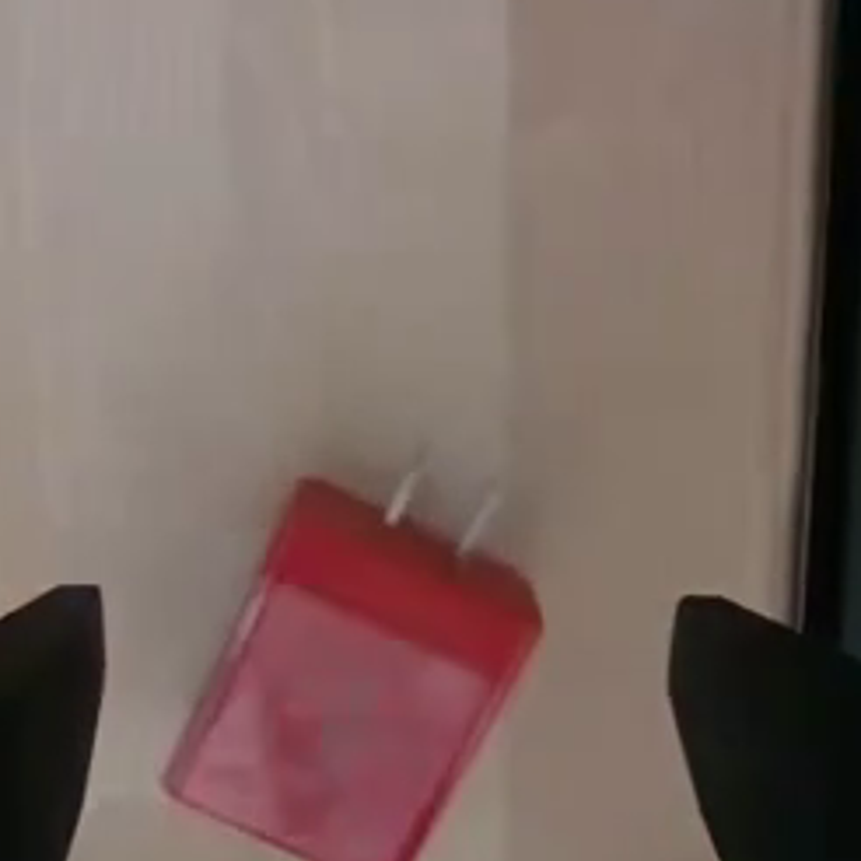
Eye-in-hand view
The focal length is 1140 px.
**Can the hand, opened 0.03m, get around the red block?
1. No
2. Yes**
1. No

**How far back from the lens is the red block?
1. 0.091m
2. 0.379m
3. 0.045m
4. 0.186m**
4. 0.186m

